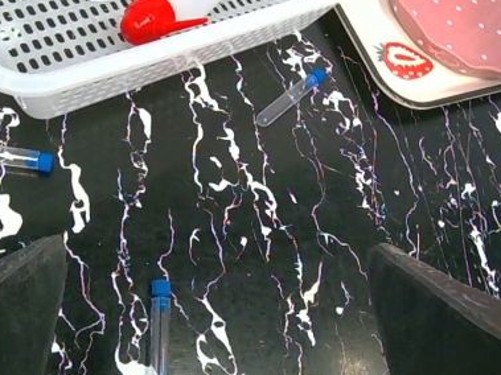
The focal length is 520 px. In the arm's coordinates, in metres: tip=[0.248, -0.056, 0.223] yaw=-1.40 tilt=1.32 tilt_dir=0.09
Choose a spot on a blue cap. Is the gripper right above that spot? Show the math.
Blue cap: pixel (160, 284)
Spot straight below the gripper: (125, 350)
Offset right in the picture ≈ 0.019 m
Offset up in the picture ≈ 0.043 m
Picture right, in the arm's axes = (cos(yaw), sin(yaw)) = (cos(-1.40), sin(-1.40)) = (0.170, -0.985)
Picture up, in the arm's axes = (-sin(yaw), cos(yaw)) = (0.985, 0.170)
Move = offset right * picture right + offset up * picture up = 0.019 * (0.170, -0.985) + 0.043 * (0.985, 0.170) = (0.046, -0.011) m
New position = tip + move = (0.248, -0.056) + (0.046, -0.011) = (0.294, -0.067) m
Distance to move = sqrt(0.046^2 + (-0.011)^2) = 0.047 m
Lined up (within 0.02 m)? 0.047 >= 0.02, so no
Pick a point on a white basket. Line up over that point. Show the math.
White basket: pixel (40, 44)
Spot straight below the gripper: (125, 350)
Offset right in the picture ≈ -0.087 m
Offset up in the picture ≈ 0.226 m
Picture right, in the arm's axes = (cos(yaw), sin(yaw)) = (cos(-1.40), sin(-1.40)) = (0.170, -0.985)
Picture up, in the arm's axes = (-sin(yaw), cos(yaw)) = (0.985, 0.170)
Move = offset right * picture right + offset up * picture up = -0.087 * (0.170, -0.985) + 0.226 * (0.985, 0.170) = (0.208, 0.124) m
New position = tip + move = (0.248, -0.056) + (0.208, 0.124) = (0.456, 0.068) m
Distance to move = sqrt(0.208^2 + 0.124^2) = 0.242 m
Lined up before the move (within 0.02 m)? 0.242 >= 0.02, so no
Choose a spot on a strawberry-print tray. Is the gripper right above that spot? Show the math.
Strawberry-print tray: pixel (406, 75)
Spot straight below the gripper: (125, 350)
Offset right in the picture ≈ 0.252 m
Offset up in the picture ≈ 0.271 m
Picture right, in the arm's axes = (cos(yaw), sin(yaw)) = (cos(-1.40), sin(-1.40)) = (0.170, -0.985)
Picture up, in the arm's axes = (-sin(yaw), cos(yaw)) = (0.985, 0.170)
Move = offset right * picture right + offset up * picture up = 0.252 * (0.170, -0.985) + 0.271 * (0.985, 0.170) = (0.310, -0.202) m
New position = tip + move = (0.248, -0.056) + (0.310, -0.202) = (0.558, -0.258) m
Distance to move = sqrt(0.310^2 + (-0.202)^2) = 0.370 m
Lined up (within 0.02 m)? 0.370 >= 0.02, so no
